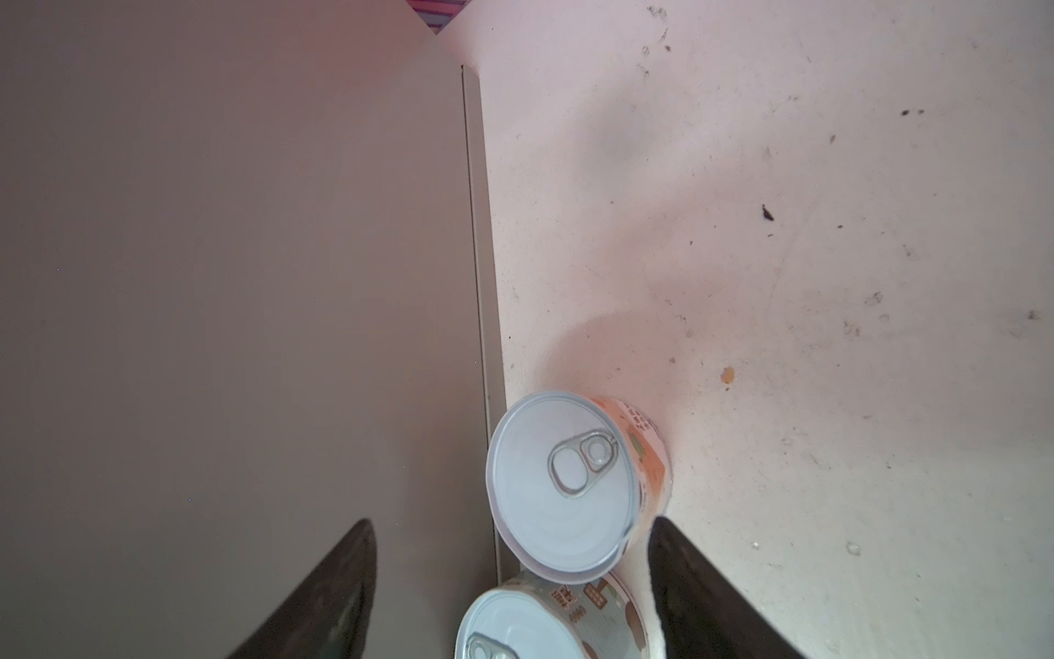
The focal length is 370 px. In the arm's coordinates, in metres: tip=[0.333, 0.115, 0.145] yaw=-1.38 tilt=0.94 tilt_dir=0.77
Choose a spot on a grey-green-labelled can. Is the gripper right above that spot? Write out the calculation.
Grey-green-labelled can: at (530, 627)
Where the gripper would land: (608, 500)
Offset right in the image ~ -0.040 m
Offset up in the image ~ -0.051 m
Image right, in the arm's axes = (cos(yaw), sin(yaw)) = (cos(-1.38), sin(-1.38)) = (0.190, -0.982)
Image up, in the arm's axes = (-sin(yaw), cos(yaw)) = (0.982, 0.190)
Move = offset right * image right + offset up * image up = -0.040 * (0.190, -0.982) + (-0.051) * (0.982, 0.190) = (-0.058, 0.030) m
Target = tip + move = (0.333, 0.115) + (-0.058, 0.030) = (0.275, 0.145) m
Length of the move = sqrt((-0.058)**2 + 0.030**2) = 0.065 m
Lined up (within 0.02 m)? 0.065 >= 0.02, so no
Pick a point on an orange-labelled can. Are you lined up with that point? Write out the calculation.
Orange-labelled can: at (561, 485)
Where the gripper would land: (608, 500)
Offset right in the image ~ -0.020 m
Offset up in the image ~ 0.005 m
Image right, in the arm's axes = (cos(yaw), sin(yaw)) = (cos(-1.38), sin(-1.38)) = (0.190, -0.982)
Image up, in the arm's axes = (-sin(yaw), cos(yaw)) = (0.982, 0.190)
Move = offset right * image right + offset up * image up = -0.020 * (0.190, -0.982) + 0.005 * (0.982, 0.190) = (0.001, 0.021) m
Target = tip + move = (0.333, 0.115) + (0.001, 0.021) = (0.334, 0.136) m
Length of the move = sqrt(0.001**2 + 0.021**2) = 0.021 m
Lined up (within 0.02 m)? 0.021 >= 0.02, so no
